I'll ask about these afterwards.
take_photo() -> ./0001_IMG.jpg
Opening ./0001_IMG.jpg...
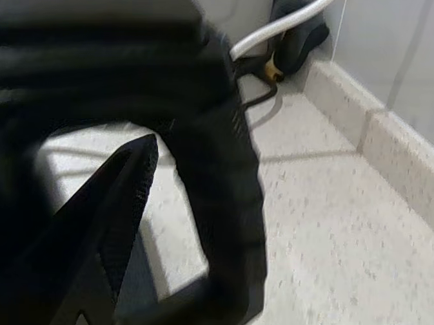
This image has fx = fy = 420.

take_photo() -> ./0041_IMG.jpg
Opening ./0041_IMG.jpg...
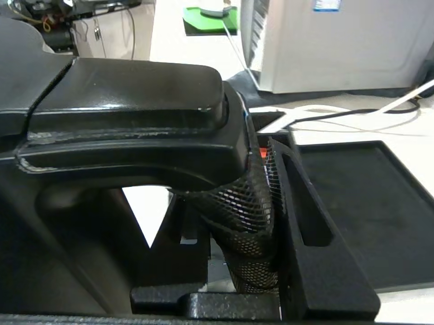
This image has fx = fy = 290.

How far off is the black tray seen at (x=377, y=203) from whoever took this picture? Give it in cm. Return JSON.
{"answer_cm": 39.1}
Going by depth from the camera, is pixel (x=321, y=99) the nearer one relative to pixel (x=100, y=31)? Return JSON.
{"answer": true}
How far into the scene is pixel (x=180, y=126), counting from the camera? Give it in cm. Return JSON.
{"answer_cm": 6.5}
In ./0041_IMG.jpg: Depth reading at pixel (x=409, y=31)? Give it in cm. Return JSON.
{"answer_cm": 54.7}
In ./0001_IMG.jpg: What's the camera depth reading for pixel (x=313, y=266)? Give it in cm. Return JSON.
{"answer_cm": 26.3}
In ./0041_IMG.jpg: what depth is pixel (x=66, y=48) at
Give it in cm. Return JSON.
{"answer_cm": 129.7}
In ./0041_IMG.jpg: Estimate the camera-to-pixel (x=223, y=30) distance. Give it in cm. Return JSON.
{"answer_cm": 95.4}
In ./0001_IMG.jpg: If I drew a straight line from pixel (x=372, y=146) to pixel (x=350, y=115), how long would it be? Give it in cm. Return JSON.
{"answer_cm": 3.9}
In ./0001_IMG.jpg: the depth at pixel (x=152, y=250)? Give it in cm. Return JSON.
{"answer_cm": 26.6}
